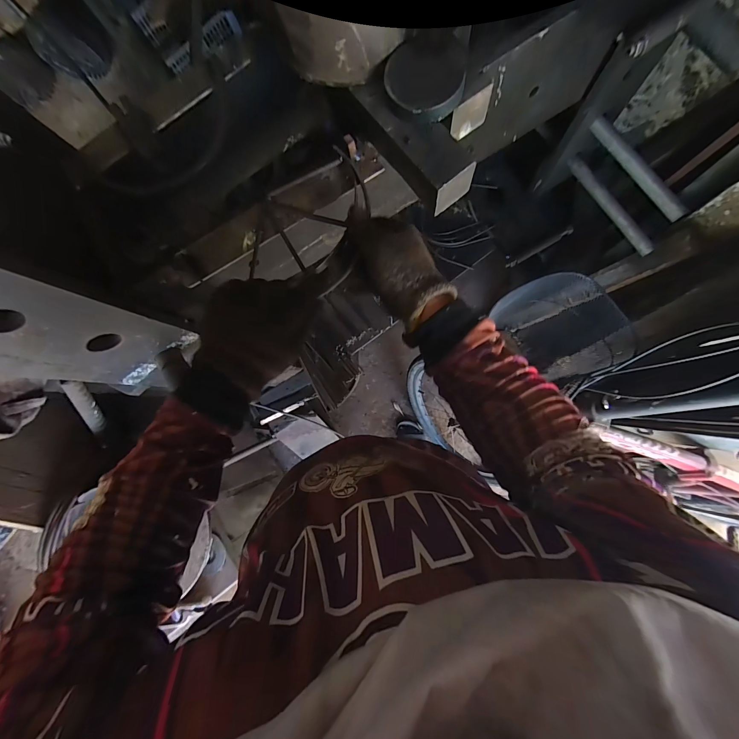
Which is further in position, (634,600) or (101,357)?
(101,357)

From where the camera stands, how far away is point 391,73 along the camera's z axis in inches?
13.22

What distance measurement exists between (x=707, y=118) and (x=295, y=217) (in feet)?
2.978

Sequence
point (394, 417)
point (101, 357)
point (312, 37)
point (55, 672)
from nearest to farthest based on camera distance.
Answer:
point (55, 672) < point (312, 37) < point (101, 357) < point (394, 417)

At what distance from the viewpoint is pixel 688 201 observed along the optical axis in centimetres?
71.1

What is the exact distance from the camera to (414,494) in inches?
10.54

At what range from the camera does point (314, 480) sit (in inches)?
12.84

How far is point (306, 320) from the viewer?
0.355 meters

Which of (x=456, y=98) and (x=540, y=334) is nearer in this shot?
(x=456, y=98)

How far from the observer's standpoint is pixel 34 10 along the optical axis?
4.736 feet

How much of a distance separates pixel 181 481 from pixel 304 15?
1.416 ft

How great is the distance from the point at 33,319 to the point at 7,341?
35mm

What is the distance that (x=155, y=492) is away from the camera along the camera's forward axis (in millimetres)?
280

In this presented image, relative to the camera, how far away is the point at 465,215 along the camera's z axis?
37.38 inches

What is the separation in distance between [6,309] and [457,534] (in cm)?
37.9

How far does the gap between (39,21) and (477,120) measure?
227.3 centimetres

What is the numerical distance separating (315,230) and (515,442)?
423 mm

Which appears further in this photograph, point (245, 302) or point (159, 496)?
point (245, 302)

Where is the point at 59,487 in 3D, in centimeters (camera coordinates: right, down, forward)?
(-44.5, 16.9, 47.7)

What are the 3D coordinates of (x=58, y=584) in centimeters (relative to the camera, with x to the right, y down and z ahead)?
(-22.1, 15.3, 23.6)

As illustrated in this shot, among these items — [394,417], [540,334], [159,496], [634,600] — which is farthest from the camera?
[394,417]

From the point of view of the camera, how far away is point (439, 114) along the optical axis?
33.9 centimetres

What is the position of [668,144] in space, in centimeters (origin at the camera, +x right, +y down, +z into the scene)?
(71.2, -53.7, 79.1)
